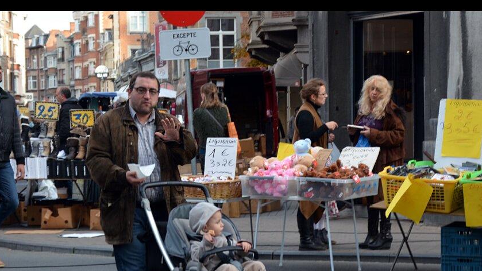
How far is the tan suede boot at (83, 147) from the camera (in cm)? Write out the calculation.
Edge pixels: (84, 137), (79, 159)
True size ≈ 35.7 cm
Size in pixels = √((84 - 79)² + (159 - 137)²) = 23 px
Focal length ≈ 1000 px
Distance from the camera = focal length · true size / size in pixels = 1000 · 35.7 / 23 = 1552.2 cm
